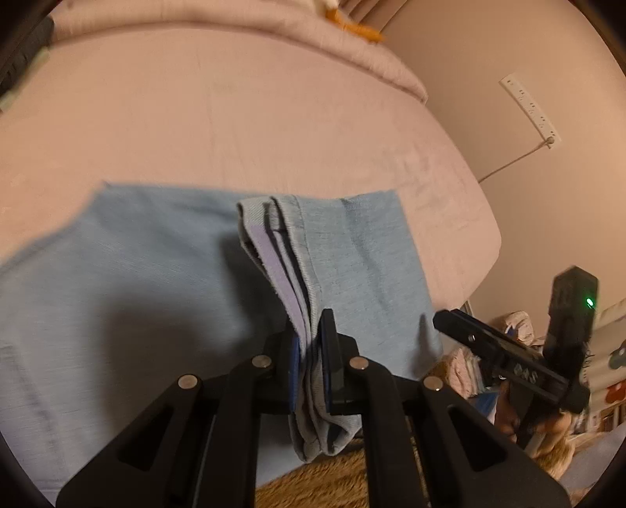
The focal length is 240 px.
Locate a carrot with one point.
No carrot in view.
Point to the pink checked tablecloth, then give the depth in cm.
Pink checked tablecloth not found.
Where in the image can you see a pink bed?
(234, 117)
